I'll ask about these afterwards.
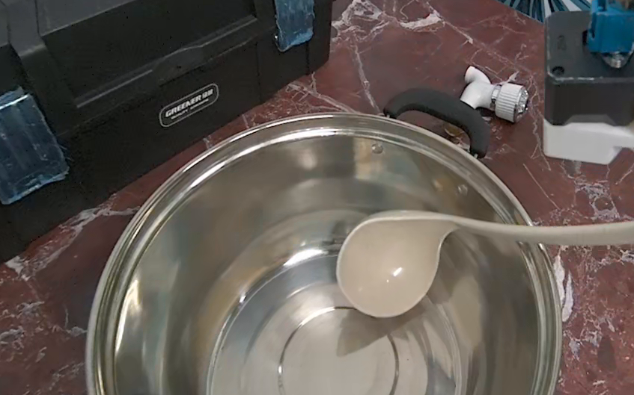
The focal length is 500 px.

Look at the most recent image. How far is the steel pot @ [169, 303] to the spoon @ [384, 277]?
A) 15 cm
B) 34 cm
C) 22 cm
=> A
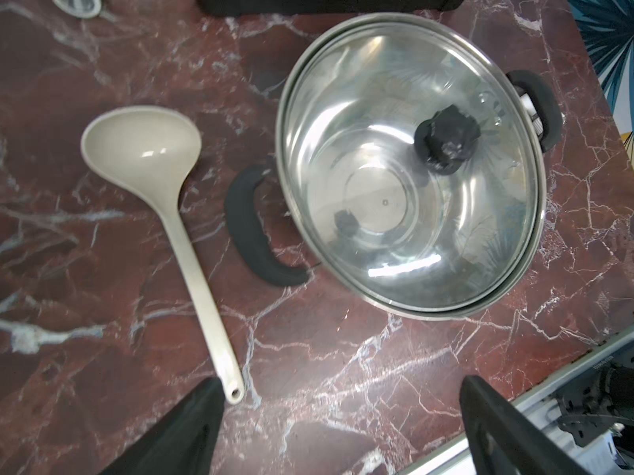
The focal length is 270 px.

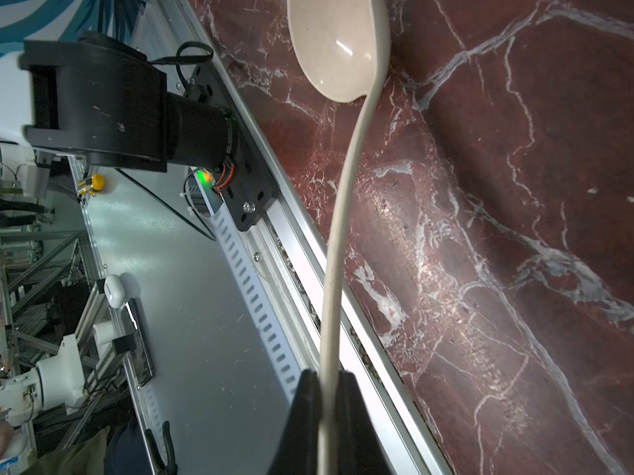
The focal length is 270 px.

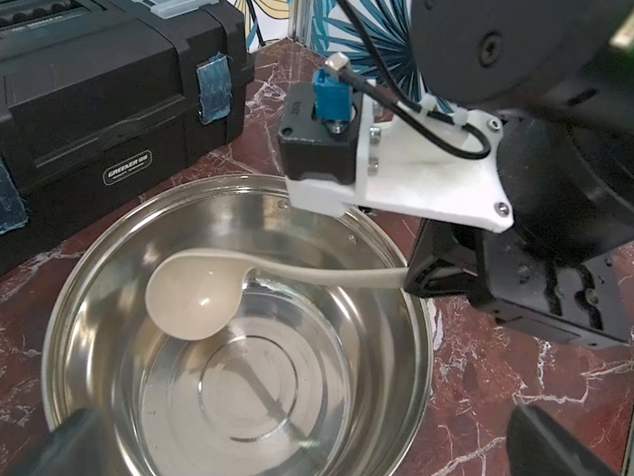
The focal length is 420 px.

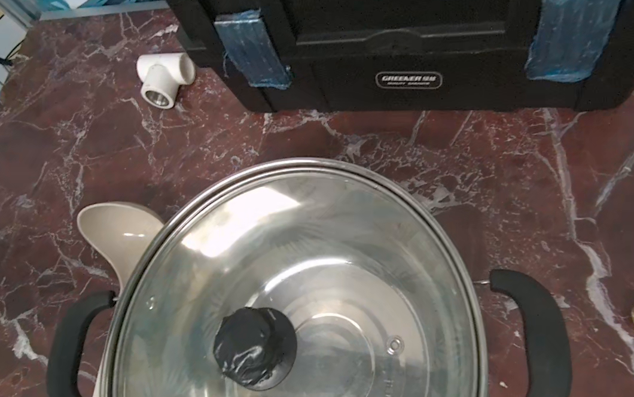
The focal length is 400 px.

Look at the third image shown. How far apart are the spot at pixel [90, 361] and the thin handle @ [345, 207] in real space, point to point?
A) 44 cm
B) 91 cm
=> B
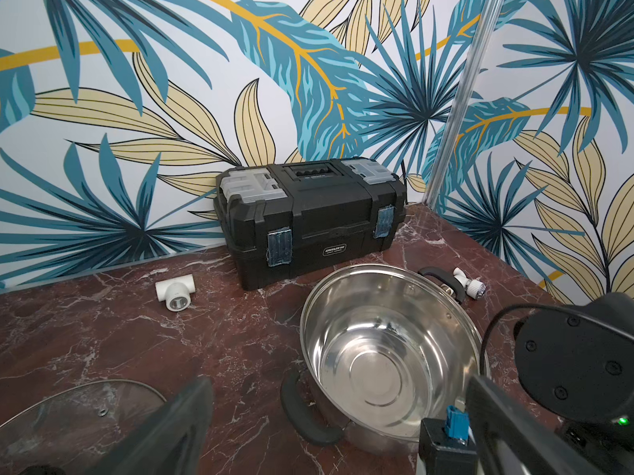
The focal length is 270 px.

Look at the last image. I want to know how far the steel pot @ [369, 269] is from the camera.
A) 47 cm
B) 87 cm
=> A
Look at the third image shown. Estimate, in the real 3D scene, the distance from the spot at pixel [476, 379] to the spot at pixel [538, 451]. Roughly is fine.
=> 5 cm
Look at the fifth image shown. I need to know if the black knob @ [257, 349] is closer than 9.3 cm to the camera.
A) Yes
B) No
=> B
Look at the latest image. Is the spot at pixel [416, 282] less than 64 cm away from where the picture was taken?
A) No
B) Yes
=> B
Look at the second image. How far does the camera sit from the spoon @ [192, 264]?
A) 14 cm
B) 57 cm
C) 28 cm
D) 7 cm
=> C
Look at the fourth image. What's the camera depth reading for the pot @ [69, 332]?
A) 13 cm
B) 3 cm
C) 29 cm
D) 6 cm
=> C
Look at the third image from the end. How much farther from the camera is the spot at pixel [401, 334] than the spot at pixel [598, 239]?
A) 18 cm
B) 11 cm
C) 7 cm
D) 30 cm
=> A
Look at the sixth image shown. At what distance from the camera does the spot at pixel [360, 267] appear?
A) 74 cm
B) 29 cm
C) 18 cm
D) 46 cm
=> D
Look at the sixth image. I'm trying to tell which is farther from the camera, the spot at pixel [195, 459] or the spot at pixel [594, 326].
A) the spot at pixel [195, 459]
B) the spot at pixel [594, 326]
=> B
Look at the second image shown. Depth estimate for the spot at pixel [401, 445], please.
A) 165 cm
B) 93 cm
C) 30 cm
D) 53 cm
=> C
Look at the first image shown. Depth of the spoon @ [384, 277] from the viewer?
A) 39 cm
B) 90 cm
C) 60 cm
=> A
